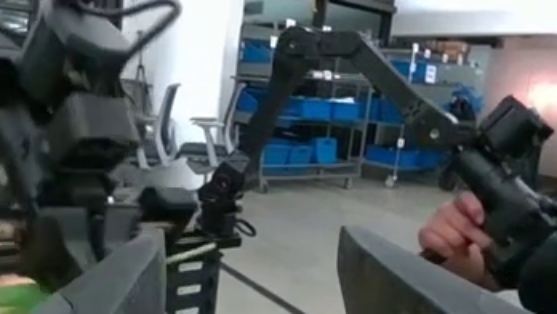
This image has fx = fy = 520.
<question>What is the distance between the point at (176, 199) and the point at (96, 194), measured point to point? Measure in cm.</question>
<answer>roughly 6.9 centimeters</answer>
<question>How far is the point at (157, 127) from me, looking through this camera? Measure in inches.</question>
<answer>roughly 156.5 inches</answer>
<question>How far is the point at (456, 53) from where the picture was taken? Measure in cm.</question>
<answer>roughly 578.1 centimeters</answer>
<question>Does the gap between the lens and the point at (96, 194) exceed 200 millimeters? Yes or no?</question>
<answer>yes</answer>
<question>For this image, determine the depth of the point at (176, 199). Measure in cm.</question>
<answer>roughly 38.5 centimeters</answer>
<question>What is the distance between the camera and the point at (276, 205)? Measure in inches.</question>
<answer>roughly 193.4 inches</answer>
